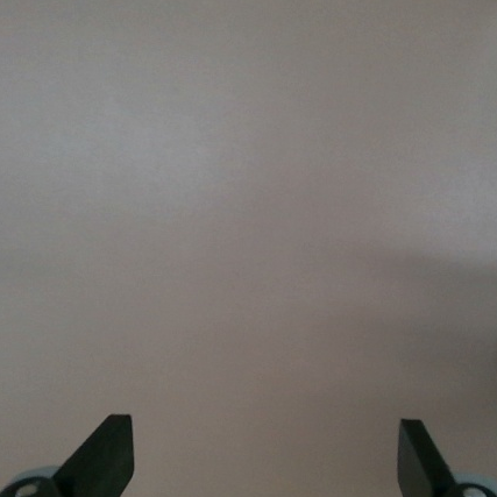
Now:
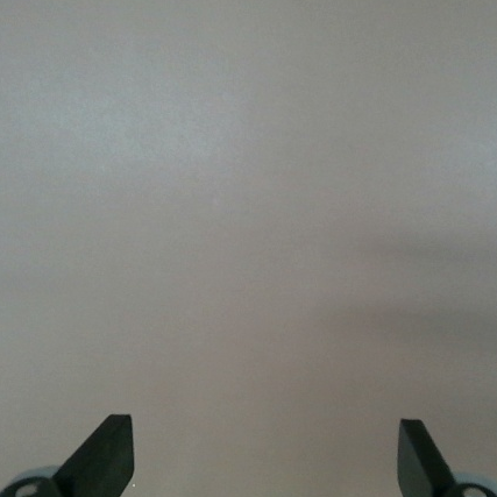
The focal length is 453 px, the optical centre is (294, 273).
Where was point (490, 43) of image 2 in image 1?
[449, 120]
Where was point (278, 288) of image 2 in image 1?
[238, 330]
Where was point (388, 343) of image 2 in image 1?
[339, 390]
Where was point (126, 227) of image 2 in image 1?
[95, 262]
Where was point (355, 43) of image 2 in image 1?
[325, 109]
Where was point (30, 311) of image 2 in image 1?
out of view
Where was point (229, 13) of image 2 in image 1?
[210, 72]
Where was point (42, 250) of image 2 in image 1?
[10, 278]
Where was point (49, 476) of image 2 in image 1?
on the gripper
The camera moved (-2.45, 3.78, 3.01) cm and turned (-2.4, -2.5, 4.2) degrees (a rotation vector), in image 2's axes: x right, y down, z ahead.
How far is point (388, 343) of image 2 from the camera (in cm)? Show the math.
Same point in image 1: (339, 390)
Lens distortion: small
Corrected for the turn = (339, 390) rotated by (2.4, 2.5, -4.2) degrees = (366, 366)
Disparity in y = 366 − 343 = 23 px
Pixels from centre = 366 − 273 = 93 px
Depth = (focal length × move down − pixels from centre × move ahead) ÷ disparity = (453 × 3.78 − 93 × 3.01) ÷ 23 = (1712.34 − 279.93) ÷ 23 = 1432.41 ÷ 23 = 62.3 cm
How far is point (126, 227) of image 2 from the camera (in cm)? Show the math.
Same point in image 1: (95, 262)
Lens distortion: small
Corrected for the turn = (95, 262) rotated by (2.4, 2.5, -4.2) degrees = (117, 257)
Disparity in y = 257 − 227 = 30 px
Pixels from centre = 257 − 273 = -16 px
Depth = (focal length × move down − pixels from centre × move ahead) ÷ disparity = (453 × 3.78 − (-16) × 3.01) ÷ 30 = (1712.34 − (-48.16)) ÷ 30 = 1760.5 ÷ 30 = 58.7 cm
